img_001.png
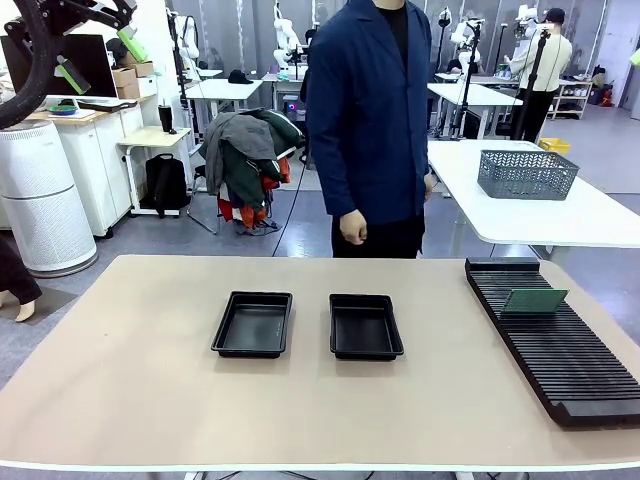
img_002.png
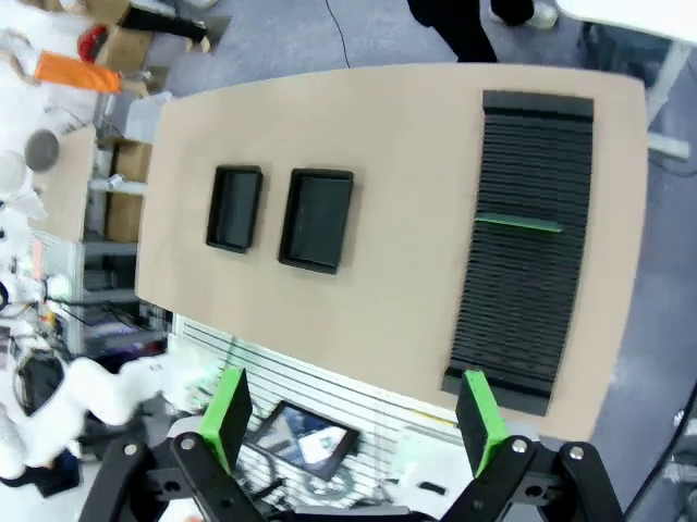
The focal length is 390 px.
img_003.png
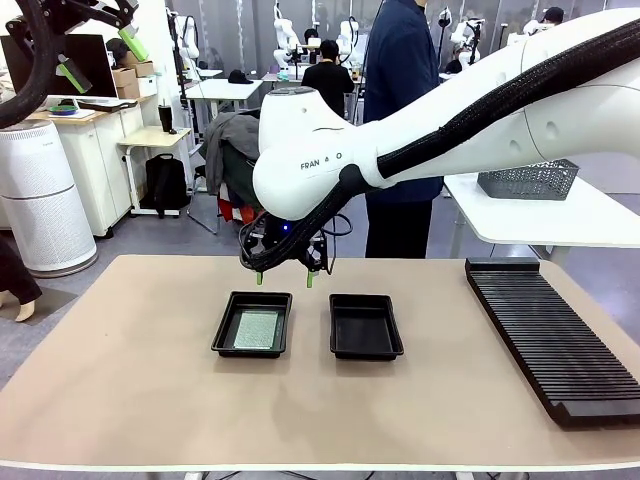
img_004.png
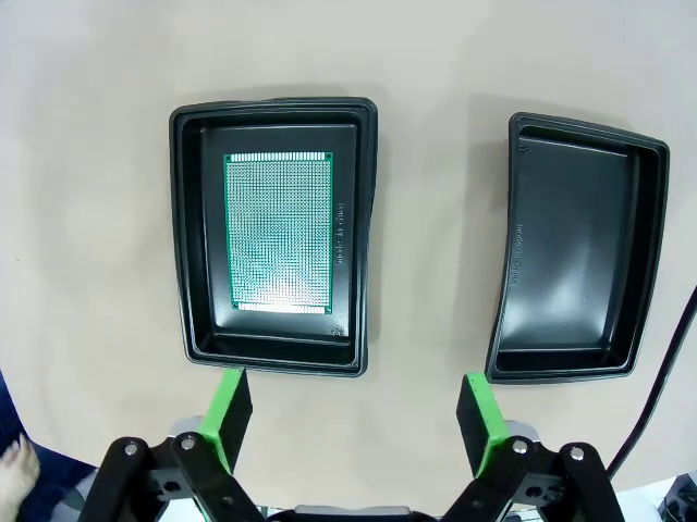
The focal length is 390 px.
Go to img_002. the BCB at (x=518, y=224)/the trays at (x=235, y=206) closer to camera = The BCB
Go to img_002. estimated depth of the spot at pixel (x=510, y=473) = 8.5 cm
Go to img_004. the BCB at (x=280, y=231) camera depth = 27.9 cm
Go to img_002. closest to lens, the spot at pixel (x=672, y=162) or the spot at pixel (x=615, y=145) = The spot at pixel (x=615, y=145)
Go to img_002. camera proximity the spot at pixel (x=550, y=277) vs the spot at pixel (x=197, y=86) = The spot at pixel (x=550, y=277)
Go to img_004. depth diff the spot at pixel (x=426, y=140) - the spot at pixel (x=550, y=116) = 3.9 cm
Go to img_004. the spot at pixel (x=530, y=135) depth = 23.7 cm
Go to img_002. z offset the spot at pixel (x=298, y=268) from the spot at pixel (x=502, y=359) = 16.8 cm
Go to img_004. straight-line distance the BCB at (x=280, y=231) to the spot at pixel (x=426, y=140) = 12.2 cm
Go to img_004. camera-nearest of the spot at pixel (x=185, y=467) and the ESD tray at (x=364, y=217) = The spot at pixel (x=185, y=467)
